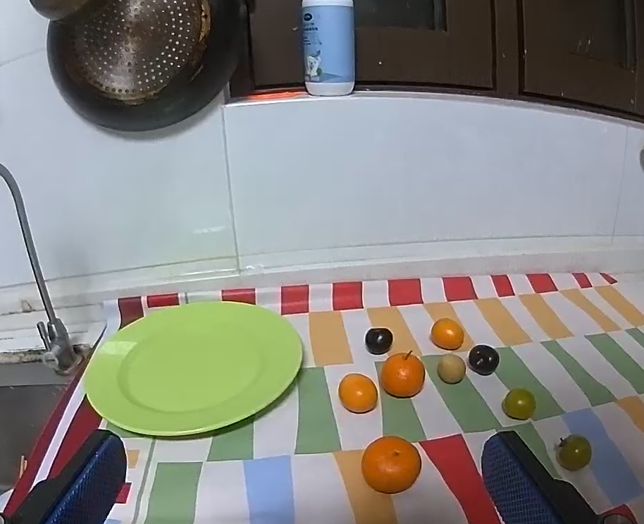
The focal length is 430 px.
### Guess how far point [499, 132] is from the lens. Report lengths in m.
0.509 m

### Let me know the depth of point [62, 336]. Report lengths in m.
0.429 m

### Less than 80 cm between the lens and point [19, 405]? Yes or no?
Yes

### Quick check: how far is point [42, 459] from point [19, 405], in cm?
13.4 cm

